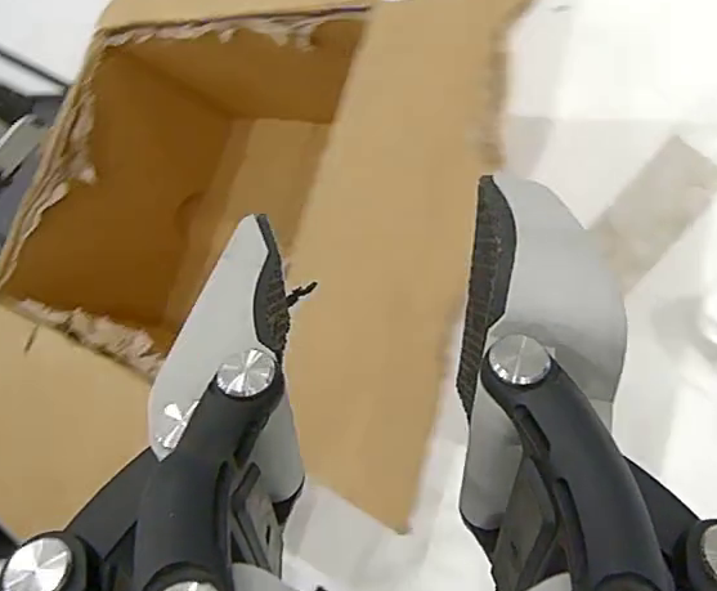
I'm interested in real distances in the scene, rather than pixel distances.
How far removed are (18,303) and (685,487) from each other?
477mm

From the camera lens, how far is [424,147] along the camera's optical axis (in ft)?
0.910

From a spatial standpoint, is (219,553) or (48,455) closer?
(219,553)

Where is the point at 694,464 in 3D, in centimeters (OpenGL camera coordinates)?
(17.8, -9.5, -33.0)

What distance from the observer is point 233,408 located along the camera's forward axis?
0.290 ft

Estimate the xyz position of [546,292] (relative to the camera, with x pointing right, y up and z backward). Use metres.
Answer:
(0.027, 0.000, -0.094)

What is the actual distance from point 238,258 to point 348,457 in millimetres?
177

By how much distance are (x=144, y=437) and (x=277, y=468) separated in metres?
0.282

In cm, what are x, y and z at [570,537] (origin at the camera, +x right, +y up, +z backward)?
(2.2, -2.7, -6.9)

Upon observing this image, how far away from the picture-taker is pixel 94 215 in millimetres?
551

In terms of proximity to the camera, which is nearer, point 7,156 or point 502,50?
point 502,50

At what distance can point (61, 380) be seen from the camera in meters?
0.412

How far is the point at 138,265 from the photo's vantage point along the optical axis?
0.588 meters

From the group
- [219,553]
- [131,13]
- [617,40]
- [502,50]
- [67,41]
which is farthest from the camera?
[67,41]

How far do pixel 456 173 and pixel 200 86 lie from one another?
0.375 m

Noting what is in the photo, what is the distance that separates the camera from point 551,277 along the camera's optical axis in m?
0.095

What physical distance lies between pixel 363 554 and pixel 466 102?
32.0 centimetres

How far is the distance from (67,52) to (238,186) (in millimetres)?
2318

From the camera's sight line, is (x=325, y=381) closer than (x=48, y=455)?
Yes

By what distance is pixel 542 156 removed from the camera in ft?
1.393

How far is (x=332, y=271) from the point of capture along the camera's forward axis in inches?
12.01

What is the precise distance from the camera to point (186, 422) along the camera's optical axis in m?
0.088

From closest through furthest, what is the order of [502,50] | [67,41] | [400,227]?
[502,50], [400,227], [67,41]
